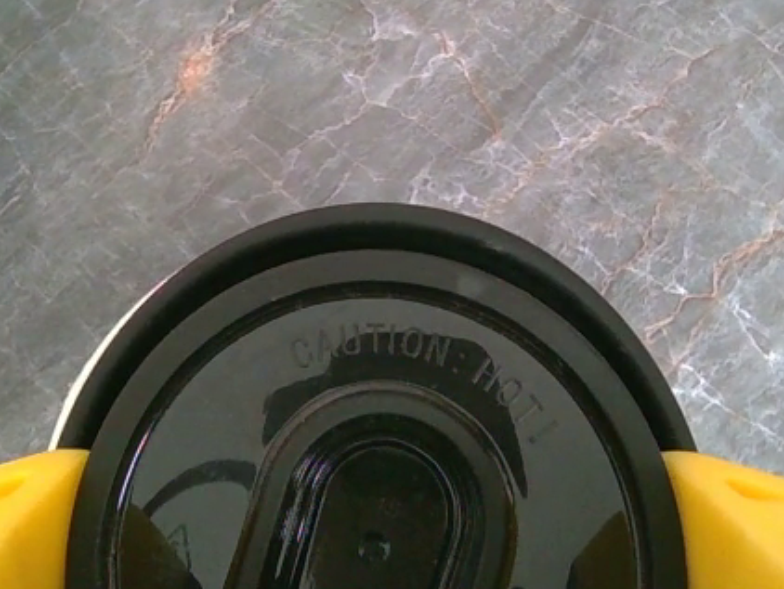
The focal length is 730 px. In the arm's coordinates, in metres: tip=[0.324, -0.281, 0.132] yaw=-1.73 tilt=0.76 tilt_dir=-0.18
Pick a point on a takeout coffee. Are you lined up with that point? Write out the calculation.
Takeout coffee: pixel (372, 383)
Spot straight below the gripper: (371, 487)
Gap right in the image ≈ 0.001 m
Gap up in the image ≈ 0.012 m
Image right, in the arm's axes = (cos(yaw), sin(yaw)) = (cos(-1.73), sin(-1.73)) = (-0.159, -0.987)
Image up, in the arm's axes = (-sin(yaw), cos(yaw)) = (0.987, -0.159)
Move = gap right · image right + gap up · image up = 0.001 · (-0.159, -0.987) + 0.012 · (0.987, -0.159) = (0.012, -0.003) m
Target = tip + move = (0.324, -0.281) + (0.012, -0.003) = (0.336, -0.284) m
Distance to move = √(0.012² + (-0.003)²) = 0.012 m
Lined up (within 0.02 m)? 0.012 < 0.02, so yes
